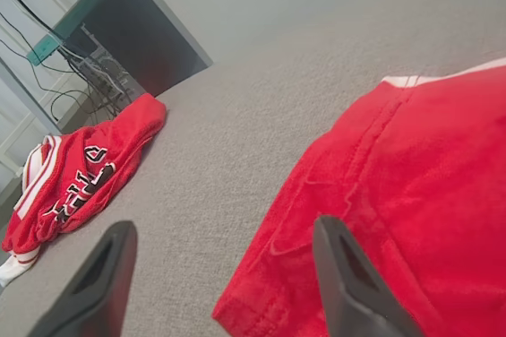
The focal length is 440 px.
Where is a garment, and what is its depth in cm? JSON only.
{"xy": [82, 163], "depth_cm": 54.1}
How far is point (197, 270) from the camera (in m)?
0.287
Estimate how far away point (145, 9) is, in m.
1.802
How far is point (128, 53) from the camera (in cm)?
167.7
